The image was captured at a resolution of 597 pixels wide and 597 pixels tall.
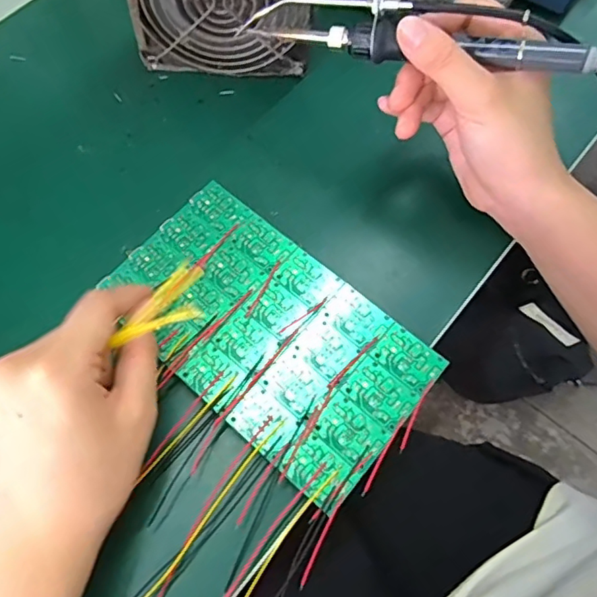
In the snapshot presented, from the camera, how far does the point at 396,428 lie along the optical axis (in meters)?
0.282

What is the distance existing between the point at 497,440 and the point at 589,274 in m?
0.820

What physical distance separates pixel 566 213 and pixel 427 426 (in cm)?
80.9

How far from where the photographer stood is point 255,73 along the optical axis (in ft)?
1.240

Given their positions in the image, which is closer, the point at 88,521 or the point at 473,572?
the point at 88,521

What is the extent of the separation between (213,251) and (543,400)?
3.135 ft

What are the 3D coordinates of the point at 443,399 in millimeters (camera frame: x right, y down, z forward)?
(276, 195, 1074)

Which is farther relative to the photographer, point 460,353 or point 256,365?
point 460,353

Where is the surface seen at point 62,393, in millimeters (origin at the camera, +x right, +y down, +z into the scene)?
(-91, 36, 198)

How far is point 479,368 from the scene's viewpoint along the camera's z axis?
0.995 metres

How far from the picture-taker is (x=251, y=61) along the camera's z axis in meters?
0.372

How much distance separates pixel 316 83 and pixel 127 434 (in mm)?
270

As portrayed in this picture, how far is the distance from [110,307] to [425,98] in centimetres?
21.0

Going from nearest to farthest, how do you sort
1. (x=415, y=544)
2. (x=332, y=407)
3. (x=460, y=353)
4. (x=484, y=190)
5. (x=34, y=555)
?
(x=34, y=555) < (x=332, y=407) < (x=484, y=190) < (x=415, y=544) < (x=460, y=353)

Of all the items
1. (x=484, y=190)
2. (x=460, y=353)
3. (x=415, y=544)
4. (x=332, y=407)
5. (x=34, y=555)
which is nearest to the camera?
(x=34, y=555)

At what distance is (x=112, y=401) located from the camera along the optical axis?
0.228m

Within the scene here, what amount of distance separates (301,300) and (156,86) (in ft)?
0.650

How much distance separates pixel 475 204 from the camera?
331 millimetres

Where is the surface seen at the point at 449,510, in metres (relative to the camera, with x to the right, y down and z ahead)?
(0.111, 0.159, 0.420)

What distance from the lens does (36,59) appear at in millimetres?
372

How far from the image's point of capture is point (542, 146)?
0.972 ft

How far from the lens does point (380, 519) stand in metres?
0.402

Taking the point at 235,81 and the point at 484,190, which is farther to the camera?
the point at 235,81
